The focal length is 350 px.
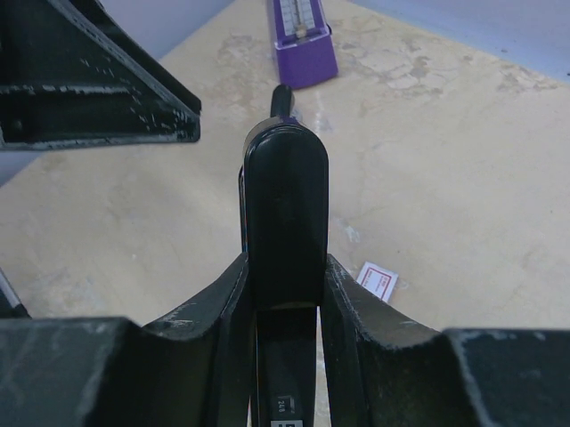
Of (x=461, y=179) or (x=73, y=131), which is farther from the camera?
(x=461, y=179)

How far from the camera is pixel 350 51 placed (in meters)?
0.56

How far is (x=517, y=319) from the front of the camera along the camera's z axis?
351 millimetres

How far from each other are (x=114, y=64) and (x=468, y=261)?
378 millimetres

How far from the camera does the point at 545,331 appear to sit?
0.03 meters

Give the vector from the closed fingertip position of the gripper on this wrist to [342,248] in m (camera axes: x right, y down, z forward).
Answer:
(0.061, 0.017, 0.267)

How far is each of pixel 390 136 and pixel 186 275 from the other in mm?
325

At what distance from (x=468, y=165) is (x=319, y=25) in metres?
0.28

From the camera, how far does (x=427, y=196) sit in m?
0.43

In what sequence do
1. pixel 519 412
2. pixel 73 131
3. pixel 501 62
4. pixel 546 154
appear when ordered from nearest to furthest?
pixel 519 412 → pixel 73 131 → pixel 546 154 → pixel 501 62

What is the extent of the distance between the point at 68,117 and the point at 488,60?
561 mm

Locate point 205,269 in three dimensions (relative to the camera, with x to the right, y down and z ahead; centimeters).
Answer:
(-10.7, 6.3, 43.4)

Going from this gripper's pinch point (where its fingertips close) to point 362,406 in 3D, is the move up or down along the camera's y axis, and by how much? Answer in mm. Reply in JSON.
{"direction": "down", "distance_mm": 17}

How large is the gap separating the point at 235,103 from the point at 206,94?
2.36 inches

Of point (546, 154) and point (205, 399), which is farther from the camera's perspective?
point (546, 154)

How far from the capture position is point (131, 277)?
44.6 centimetres

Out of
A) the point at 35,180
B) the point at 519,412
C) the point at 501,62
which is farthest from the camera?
the point at 35,180

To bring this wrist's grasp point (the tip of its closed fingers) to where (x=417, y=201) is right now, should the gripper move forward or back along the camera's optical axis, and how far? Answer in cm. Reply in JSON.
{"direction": "forward", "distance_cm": 27.8}

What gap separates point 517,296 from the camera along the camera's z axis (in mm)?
361

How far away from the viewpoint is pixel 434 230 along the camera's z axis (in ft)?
1.34

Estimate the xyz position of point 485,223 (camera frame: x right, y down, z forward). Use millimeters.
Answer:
(223, 6, 401)

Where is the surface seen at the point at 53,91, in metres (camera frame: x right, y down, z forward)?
(-0.099, -0.053, 0.144)

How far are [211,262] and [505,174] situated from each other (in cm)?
37.7

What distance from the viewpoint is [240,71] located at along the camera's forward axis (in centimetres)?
58.6

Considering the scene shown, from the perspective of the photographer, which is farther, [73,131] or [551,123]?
[551,123]

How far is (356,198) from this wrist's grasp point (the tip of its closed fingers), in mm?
308

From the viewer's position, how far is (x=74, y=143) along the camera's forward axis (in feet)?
0.49
